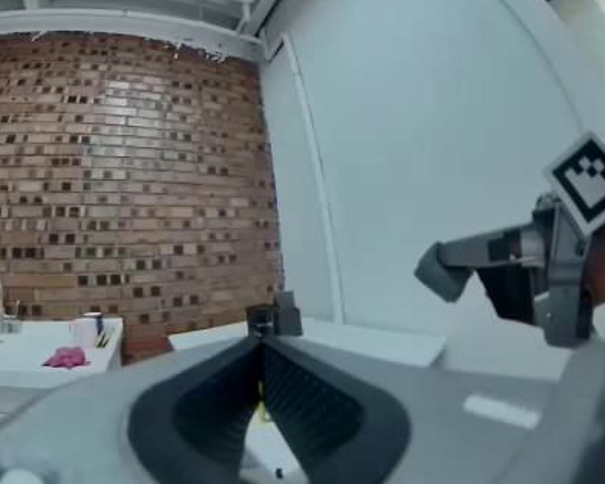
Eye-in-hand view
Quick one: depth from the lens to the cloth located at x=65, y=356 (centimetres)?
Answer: 33.3 centimetres
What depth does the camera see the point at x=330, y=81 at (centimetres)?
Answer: 93.1 centimetres
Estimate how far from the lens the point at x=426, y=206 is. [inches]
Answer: 27.3 inches
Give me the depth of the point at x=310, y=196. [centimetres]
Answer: 109.1 centimetres
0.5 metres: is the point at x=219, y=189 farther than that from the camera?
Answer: yes
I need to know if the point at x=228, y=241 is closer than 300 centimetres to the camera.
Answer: yes
